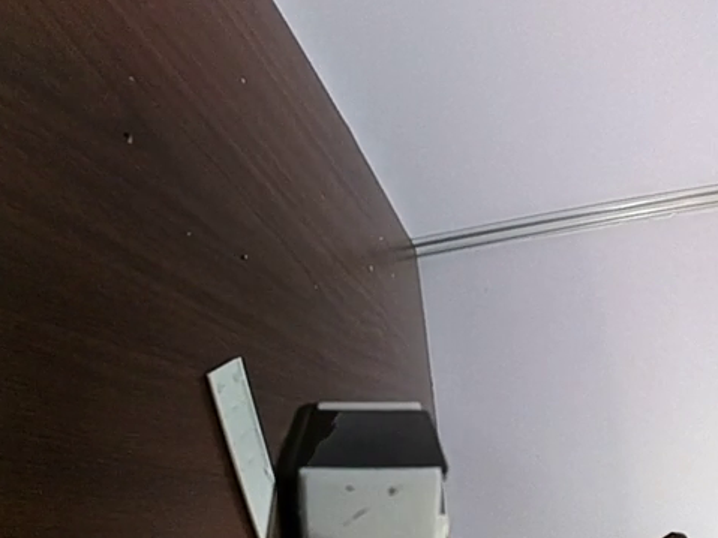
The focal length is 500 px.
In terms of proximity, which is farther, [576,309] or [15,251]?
[576,309]

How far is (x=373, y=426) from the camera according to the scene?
76 mm

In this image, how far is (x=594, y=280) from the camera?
0.844m

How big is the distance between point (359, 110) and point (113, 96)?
1.412ft

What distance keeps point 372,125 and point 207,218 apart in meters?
0.414

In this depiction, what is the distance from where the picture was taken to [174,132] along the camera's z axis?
0.219m

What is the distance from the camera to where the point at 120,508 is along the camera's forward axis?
0.459 ft

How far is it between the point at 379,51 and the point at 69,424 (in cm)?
47.1

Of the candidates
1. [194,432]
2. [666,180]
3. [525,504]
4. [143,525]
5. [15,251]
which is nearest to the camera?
[15,251]

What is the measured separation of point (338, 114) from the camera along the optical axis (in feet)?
1.746

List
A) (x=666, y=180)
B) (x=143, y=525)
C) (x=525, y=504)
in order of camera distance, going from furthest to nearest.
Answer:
(x=666, y=180) > (x=525, y=504) > (x=143, y=525)

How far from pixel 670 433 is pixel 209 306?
805mm

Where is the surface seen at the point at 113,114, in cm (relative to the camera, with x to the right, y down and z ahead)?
(-9.7, -6.2, 17.7)

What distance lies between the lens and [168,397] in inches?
7.11

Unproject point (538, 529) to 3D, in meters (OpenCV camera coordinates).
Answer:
(0.298, 0.425, 0.715)

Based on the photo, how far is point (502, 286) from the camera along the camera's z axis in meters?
0.893

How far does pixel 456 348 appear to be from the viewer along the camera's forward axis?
34.50 inches

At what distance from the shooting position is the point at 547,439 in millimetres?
768

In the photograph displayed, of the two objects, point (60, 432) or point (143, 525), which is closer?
point (60, 432)

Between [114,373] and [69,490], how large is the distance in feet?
0.146

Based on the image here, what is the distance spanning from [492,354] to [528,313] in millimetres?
97

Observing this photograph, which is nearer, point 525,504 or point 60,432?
point 60,432

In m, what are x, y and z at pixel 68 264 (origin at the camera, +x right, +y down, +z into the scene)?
(-0.094, -0.003, 0.144)
